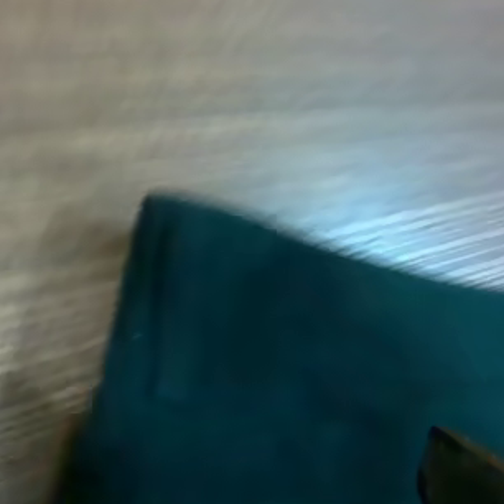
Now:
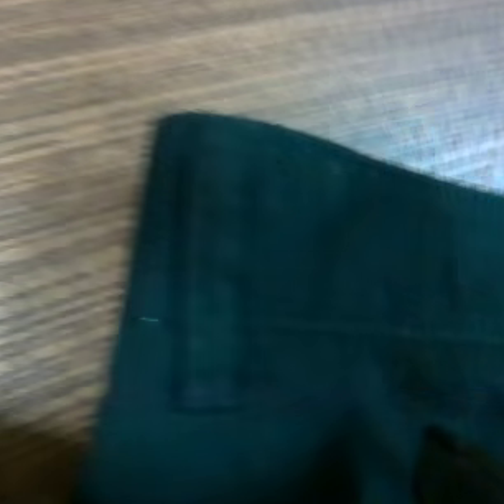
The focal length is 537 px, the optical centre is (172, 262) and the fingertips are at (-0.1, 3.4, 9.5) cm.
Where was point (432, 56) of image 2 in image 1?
[339, 154]
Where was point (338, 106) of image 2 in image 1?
[271, 186]
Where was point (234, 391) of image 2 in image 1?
[193, 393]
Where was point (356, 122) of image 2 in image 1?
[283, 200]
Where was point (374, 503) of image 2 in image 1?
[290, 476]
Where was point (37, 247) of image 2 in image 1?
[47, 276]
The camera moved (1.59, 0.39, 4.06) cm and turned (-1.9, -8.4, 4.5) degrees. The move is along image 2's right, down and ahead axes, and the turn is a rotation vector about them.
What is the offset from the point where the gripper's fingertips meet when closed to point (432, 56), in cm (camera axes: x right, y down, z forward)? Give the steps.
Same point in image 1: (339, 154)
Lens distortion: small
Corrected for the turn = (339, 154) rotated by (1.9, 8.4, -4.5) degrees = (421, 112)
Disparity in y = 112 − 56 = 56 px
Pixels from centre = 112 − 262 = -150 px
Depth = (focal length × move down − pixels from centre × move ahead) ÷ disparity = (537 × 0.39 − (-150) × 4.06) ÷ 56 = (209.43 − (-609)) ÷ 56 = 818.43 ÷ 56 = 14.6 cm
Right of the camera = (x − centre x) × depth ÷ focal length = (432 − 172) × 14.6 ÷ 537 = 7.1 cm
Down from the camera = (y − centre y) × depth ÷ focal length = (56 − 262) × 14.6 ÷ 537 = -5.6 cm
Offset = (right, down, depth) − fingertips = (7.1, -5.6, 14.6) − (-0.1, 3.4, 9.5) = (7.2, -9.0, 5.1) cm
Between the fingers? no
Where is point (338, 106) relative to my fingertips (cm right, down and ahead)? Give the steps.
Same point in image 1: (271, 186)
Lens distortion: small
Corrected for the turn = (271, 186) rotated by (1.9, 8.4, -4.5) degrees = (349, 153)
Disparity in y = 153 − 106 = 47 px
Pixels from centre = 153 − 262 = -109 px
Depth = (focal length × move down − pixels from centre × move ahead) ÷ disparity = (537 × 0.39 − (-109) × 4.06) ÷ 47 = (209.43 − (-442.54)) ÷ 47 = 651.97 ÷ 47 = 13.9 cm
Right of the camera = (x − centre x) × depth ÷ focal length = (338 − 172) × 13.9 ÷ 537 = 4.3 cm
Down from the camera = (y − centre y) × depth ÷ focal length = (106 − 262) × 13.9 ÷ 537 = -4.0 cm
Offset = (right, down, depth) − fingertips = (4.3, -4.0, 13.9) − (-0.1, 3.4, 9.5) = (4.4, -7.4, 4.4) cm
Between the fingers? no
